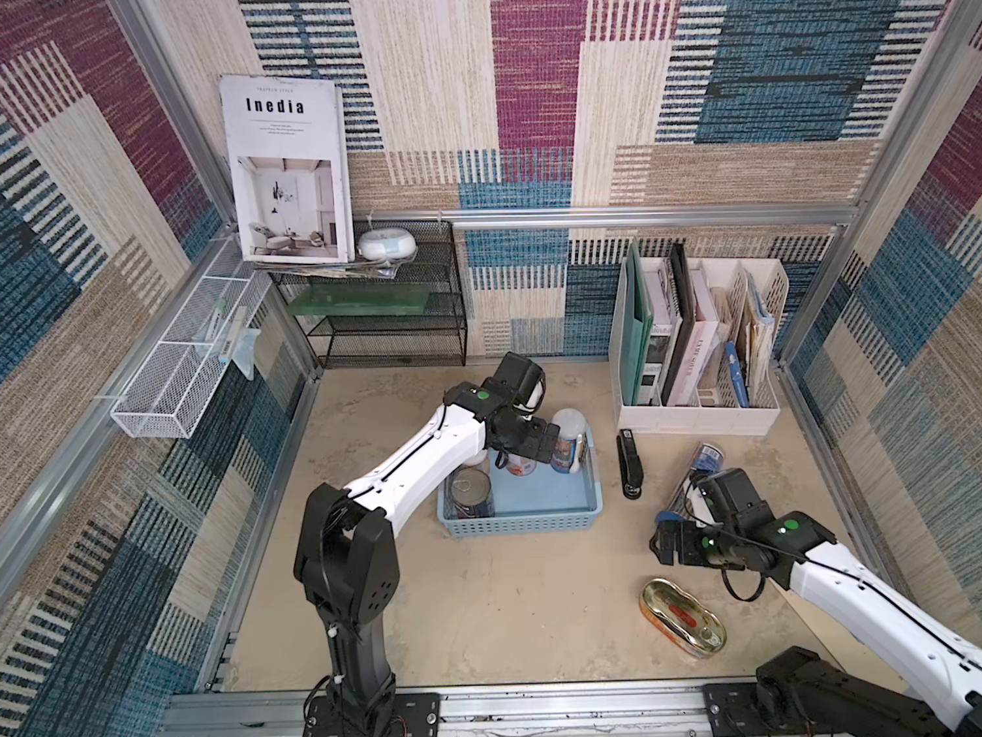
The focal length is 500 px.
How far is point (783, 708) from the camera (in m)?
0.664
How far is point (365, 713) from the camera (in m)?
0.626
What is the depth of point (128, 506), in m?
0.704
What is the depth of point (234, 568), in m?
0.946
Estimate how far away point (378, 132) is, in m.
0.843
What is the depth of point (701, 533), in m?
0.731
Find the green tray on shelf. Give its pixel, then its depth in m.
(372, 298), 1.073 m
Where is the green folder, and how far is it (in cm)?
(637, 316), 86.4 cm
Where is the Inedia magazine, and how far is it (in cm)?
(291, 158), 78.1 cm
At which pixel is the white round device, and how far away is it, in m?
(395, 243), 0.883 m
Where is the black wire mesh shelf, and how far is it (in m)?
(435, 337), 1.214 m
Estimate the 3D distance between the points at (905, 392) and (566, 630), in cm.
73.0
